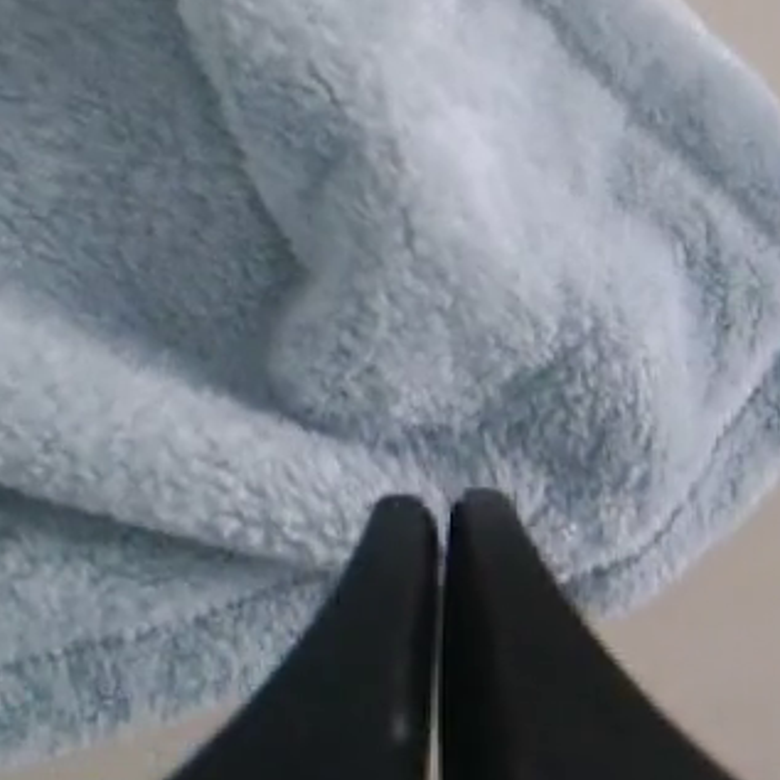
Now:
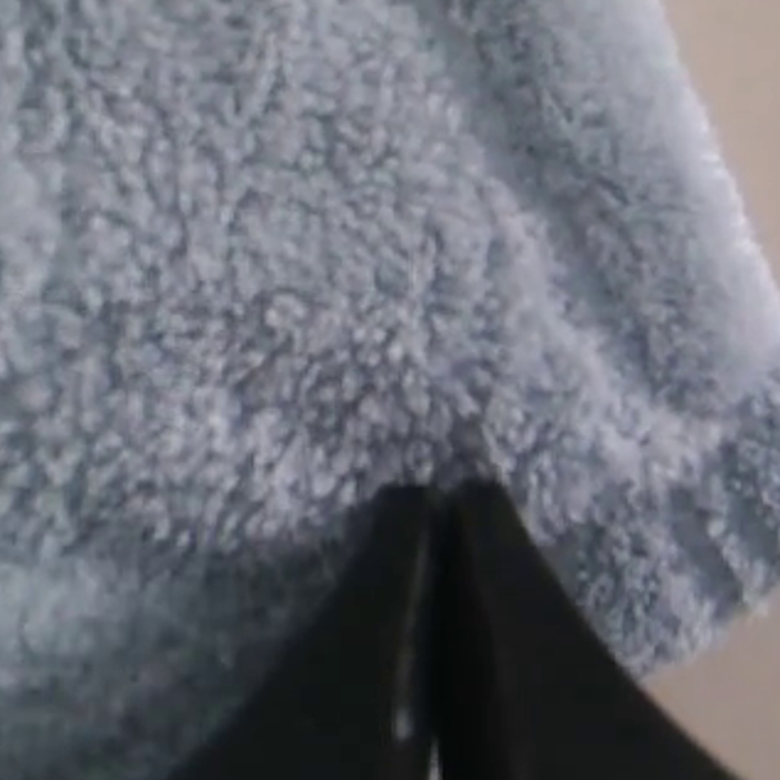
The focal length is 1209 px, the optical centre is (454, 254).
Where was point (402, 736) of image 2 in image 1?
on the gripper
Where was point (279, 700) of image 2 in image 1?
on the gripper
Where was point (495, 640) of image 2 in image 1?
on the gripper
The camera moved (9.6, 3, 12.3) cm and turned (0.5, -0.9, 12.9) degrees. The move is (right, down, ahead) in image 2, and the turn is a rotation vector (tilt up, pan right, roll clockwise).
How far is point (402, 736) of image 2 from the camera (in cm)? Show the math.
In image 1: it moves with the camera, so can't triangulate
Estimated depth: about 7.7 cm
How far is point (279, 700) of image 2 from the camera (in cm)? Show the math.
In image 1: it moves with the camera, so can't triangulate
Estimated depth: about 8.0 cm
